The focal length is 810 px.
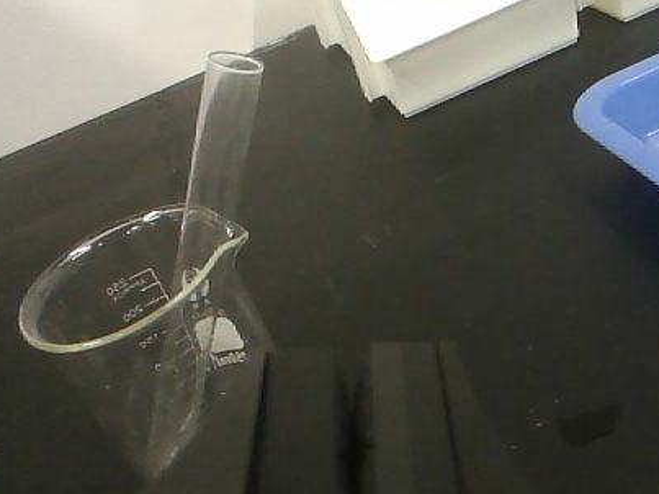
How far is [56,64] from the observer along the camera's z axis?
72.1cm

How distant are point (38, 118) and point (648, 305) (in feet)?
1.934

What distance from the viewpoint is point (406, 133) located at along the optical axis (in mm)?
512

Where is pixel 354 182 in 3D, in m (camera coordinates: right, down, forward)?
(0.015, -0.039, 0.485)

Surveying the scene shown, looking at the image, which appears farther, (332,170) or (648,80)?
(332,170)

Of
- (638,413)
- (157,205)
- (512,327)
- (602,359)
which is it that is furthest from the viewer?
(157,205)

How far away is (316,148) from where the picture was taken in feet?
1.771

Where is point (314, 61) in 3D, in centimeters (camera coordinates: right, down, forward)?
(-1.2, -15.6, 66.8)

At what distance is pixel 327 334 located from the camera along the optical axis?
15.01 inches

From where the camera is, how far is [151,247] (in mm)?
326

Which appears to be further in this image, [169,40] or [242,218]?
[169,40]

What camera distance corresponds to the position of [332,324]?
1.264ft

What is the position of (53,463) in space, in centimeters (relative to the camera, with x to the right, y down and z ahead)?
(-12.6, 9.9, 38.2)

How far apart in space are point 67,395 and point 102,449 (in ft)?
0.175

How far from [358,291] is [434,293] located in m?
0.040

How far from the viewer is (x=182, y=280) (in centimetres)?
31.9

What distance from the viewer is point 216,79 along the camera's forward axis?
261mm

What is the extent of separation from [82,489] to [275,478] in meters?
0.304

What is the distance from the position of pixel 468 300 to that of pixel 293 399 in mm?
274

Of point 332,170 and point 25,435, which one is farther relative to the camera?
point 332,170

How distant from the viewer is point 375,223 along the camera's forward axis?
1.447 feet

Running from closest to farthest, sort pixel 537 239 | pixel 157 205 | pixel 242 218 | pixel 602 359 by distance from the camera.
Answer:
1. pixel 602 359
2. pixel 537 239
3. pixel 242 218
4. pixel 157 205

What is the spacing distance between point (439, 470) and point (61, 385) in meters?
0.377
